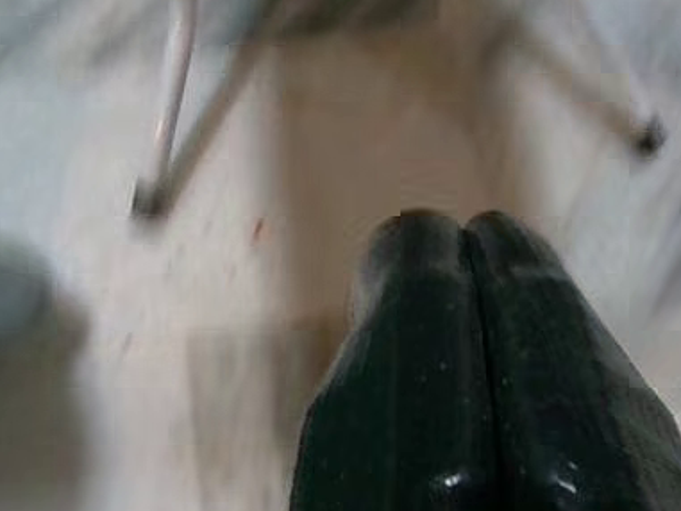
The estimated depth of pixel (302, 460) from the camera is 0.064 m.
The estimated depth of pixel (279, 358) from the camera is 0.696 m.
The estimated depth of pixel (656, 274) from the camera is 0.687 m.
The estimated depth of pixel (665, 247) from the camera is 0.691 m.
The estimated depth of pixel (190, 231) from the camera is 0.730 m.
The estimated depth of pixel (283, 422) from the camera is 0.683 m.
